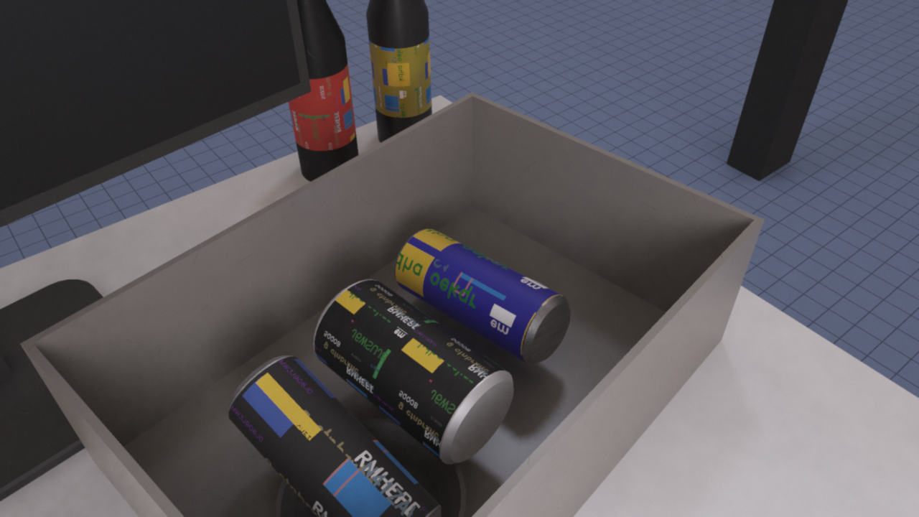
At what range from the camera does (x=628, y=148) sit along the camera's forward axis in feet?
6.054

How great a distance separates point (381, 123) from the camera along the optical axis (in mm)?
746

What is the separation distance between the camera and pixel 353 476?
39.0cm

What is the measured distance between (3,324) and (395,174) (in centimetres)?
32.9

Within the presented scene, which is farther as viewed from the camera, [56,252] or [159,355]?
[56,252]

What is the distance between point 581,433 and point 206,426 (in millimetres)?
270

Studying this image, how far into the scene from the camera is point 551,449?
0.347 meters

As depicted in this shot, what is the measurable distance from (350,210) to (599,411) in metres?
0.260

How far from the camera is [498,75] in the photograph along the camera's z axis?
215.1 centimetres

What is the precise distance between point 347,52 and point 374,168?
1.840 meters

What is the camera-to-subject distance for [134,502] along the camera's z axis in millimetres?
411

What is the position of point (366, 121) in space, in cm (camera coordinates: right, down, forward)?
(-25.5, -37.5, 195.5)

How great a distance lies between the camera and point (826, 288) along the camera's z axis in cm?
145.7

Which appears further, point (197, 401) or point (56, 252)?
point (56, 252)

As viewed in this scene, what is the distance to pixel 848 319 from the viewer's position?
1.392 m

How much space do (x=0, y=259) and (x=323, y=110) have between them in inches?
48.98

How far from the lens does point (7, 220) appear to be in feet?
1.495

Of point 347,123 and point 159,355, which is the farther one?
point 347,123

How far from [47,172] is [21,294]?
0.630ft

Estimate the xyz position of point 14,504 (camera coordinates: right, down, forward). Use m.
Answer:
(-0.284, 0.157, 0.455)

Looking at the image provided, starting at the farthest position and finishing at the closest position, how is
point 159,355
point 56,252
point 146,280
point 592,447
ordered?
1. point 56,252
2. point 159,355
3. point 146,280
4. point 592,447

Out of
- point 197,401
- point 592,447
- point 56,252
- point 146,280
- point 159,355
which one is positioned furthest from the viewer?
point 56,252

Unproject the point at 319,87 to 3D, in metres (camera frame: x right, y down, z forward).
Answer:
(-0.126, -0.154, 0.641)
